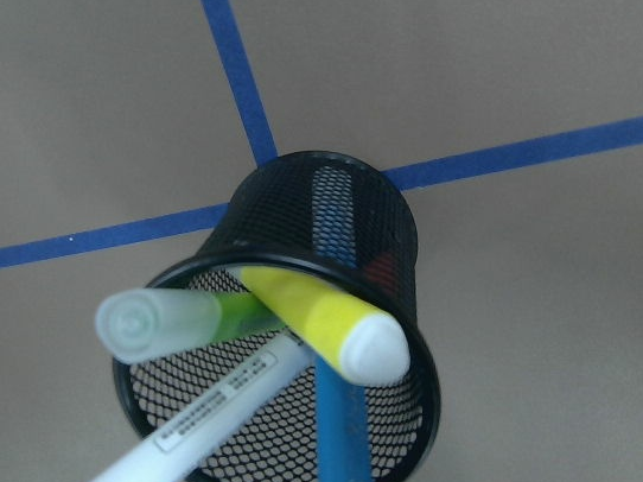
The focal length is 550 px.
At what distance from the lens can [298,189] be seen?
18.7 cm

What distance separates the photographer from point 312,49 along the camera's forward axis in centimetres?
19.8

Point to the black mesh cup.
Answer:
[409,243]

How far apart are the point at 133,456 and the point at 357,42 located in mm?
152

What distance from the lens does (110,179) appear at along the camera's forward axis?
0.233m

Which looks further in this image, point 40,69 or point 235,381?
point 40,69

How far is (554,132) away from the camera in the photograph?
0.201m

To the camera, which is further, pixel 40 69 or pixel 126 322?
pixel 40 69

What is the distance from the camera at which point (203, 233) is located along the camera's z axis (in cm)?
23.8

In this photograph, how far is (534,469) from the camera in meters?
0.270

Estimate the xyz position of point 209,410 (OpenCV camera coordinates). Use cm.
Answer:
(-3.3, 4.9, 15.9)

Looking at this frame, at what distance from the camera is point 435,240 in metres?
0.224

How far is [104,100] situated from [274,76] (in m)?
0.072

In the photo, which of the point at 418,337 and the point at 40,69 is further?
the point at 40,69

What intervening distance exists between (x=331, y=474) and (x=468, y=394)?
0.135m

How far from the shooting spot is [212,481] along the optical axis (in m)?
0.168

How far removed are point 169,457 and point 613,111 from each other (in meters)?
0.184

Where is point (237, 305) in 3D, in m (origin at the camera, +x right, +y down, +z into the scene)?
(-0.024, 0.018, 0.156)
